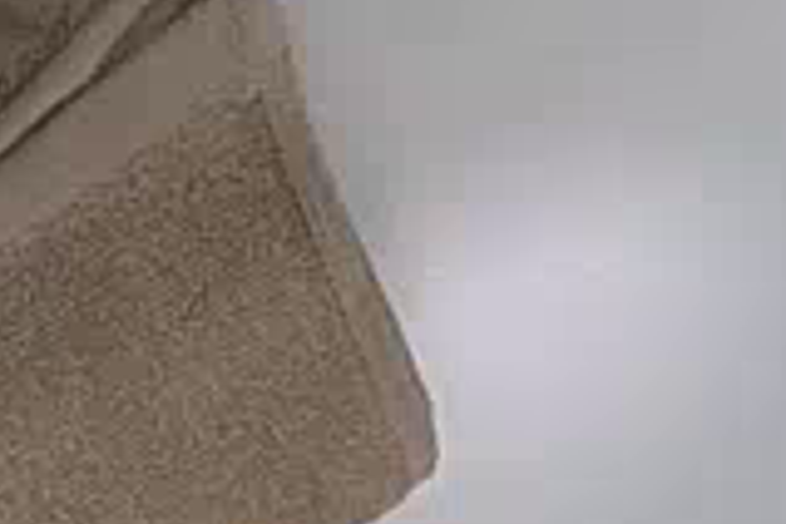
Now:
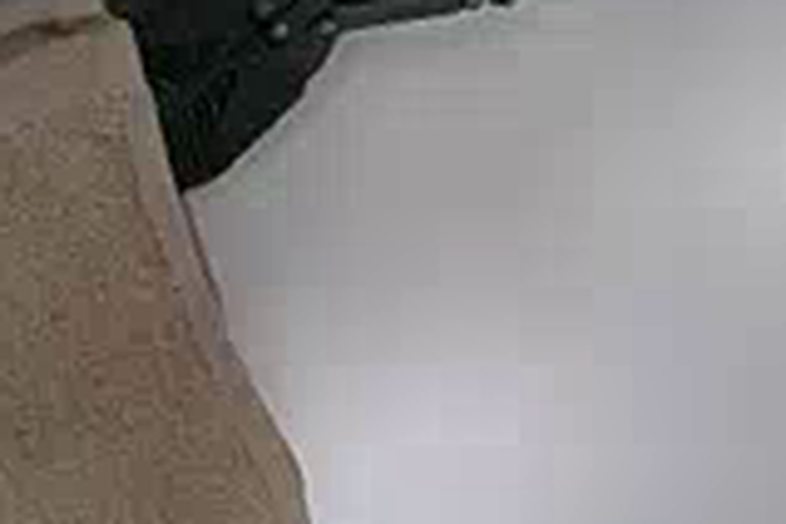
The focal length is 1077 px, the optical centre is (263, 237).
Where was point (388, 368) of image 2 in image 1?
out of view
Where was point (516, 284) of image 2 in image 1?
out of view
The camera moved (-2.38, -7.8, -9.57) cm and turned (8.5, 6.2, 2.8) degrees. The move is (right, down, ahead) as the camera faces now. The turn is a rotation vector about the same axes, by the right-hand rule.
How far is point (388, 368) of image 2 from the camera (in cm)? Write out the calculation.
In image 1: out of view, so can't triangulate
Estimated depth ≈ 39.7 cm
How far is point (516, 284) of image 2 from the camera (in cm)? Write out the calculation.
In image 1: out of view, so can't triangulate
Estimated depth ≈ 42.9 cm
